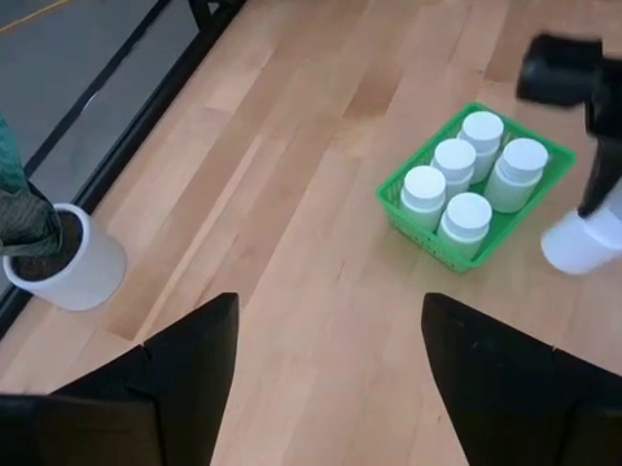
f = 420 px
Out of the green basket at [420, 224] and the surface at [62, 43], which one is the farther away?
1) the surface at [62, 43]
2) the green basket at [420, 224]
1
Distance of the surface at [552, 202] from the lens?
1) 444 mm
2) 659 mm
1
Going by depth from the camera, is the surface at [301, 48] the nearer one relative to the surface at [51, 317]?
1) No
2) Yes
1
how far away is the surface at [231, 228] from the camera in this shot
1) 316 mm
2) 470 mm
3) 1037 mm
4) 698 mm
2
